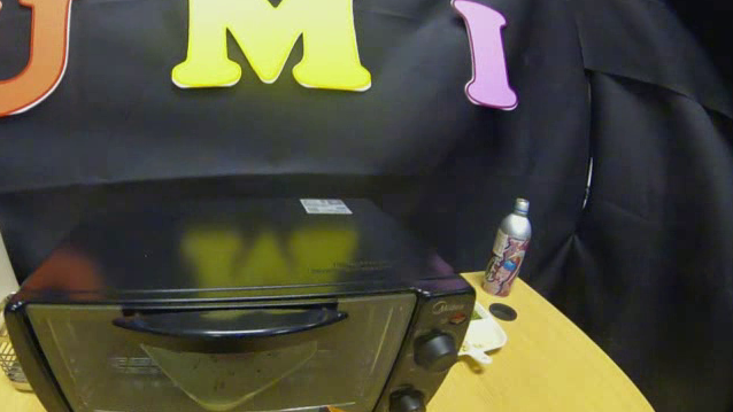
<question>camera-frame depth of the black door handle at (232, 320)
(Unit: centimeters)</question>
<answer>17.2 cm</answer>
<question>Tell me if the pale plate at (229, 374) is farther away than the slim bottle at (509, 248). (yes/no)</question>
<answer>no</answer>
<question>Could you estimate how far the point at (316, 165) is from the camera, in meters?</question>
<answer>0.590 m</answer>
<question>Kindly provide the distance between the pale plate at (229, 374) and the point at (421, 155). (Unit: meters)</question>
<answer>0.561 m</answer>
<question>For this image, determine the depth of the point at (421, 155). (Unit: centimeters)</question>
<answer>67.5 cm</answer>
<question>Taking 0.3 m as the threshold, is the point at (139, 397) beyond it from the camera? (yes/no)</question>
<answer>no</answer>
